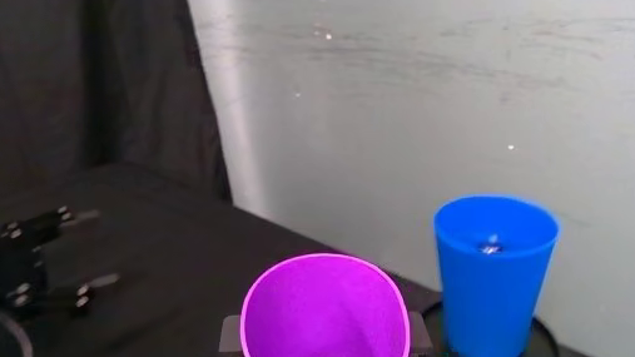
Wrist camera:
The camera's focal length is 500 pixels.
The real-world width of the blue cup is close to 0.05 m.
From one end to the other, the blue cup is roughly 0.09 m.
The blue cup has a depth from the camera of 0.24 m.
